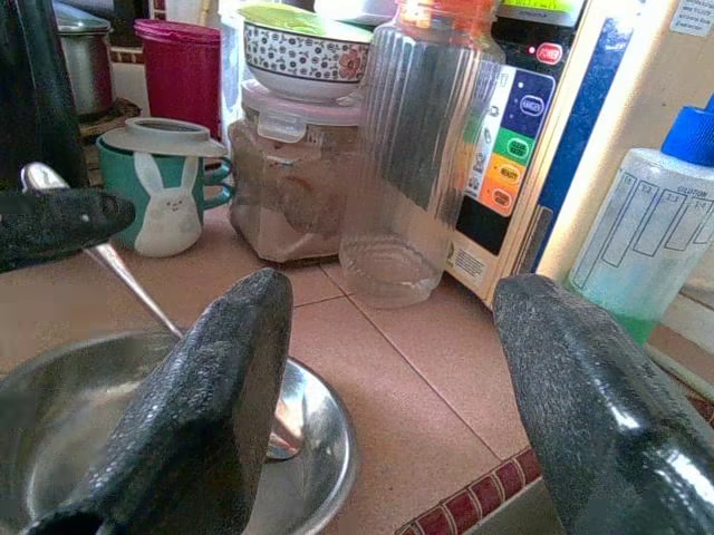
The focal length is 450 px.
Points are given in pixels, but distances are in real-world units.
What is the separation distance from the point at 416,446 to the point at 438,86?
0.231 meters

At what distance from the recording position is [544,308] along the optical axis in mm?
78

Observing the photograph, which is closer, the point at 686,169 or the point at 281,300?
the point at 281,300

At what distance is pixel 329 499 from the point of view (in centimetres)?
18.7

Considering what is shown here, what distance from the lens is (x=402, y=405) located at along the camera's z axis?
29.6 centimetres

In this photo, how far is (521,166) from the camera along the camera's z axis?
0.318 m

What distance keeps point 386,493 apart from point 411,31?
0.913 feet

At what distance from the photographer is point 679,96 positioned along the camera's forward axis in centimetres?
27.0

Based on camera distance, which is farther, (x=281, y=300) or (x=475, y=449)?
(x=475, y=449)

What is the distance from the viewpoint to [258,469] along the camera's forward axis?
74mm

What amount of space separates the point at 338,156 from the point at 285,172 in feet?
0.150

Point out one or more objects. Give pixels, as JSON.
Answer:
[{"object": "spoon", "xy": [136, 287]}]

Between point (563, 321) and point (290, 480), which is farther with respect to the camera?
point (290, 480)

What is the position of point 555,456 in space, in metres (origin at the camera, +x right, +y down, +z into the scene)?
(0.031, 0.031, 0.072)

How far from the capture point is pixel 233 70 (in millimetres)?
432

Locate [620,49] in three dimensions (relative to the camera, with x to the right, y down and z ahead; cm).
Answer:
(14.7, -11.9, 25.1)

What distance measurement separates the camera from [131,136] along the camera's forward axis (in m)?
0.336

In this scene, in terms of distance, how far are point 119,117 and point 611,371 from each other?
0.608 m
